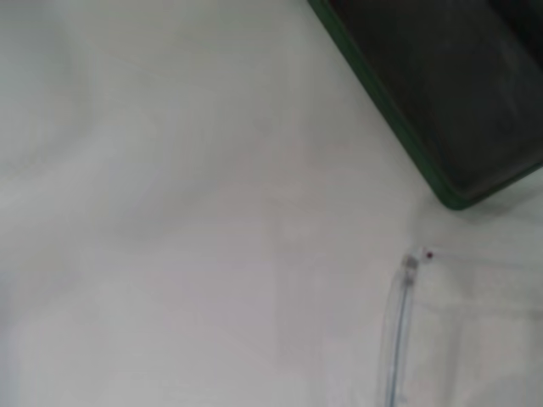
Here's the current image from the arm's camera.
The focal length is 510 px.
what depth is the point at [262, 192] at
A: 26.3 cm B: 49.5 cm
A

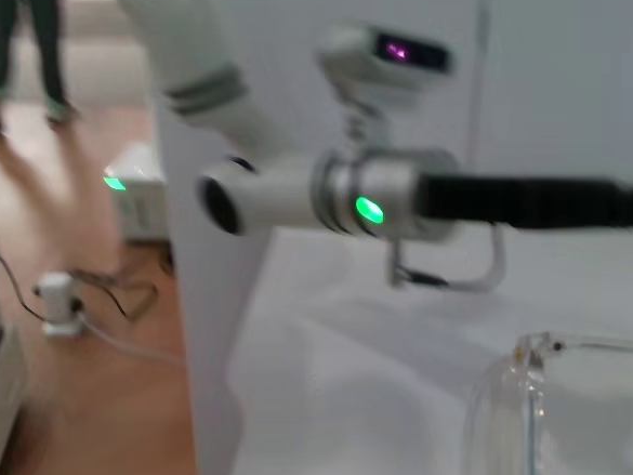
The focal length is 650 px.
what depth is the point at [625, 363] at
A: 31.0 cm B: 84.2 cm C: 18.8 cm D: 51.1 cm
D

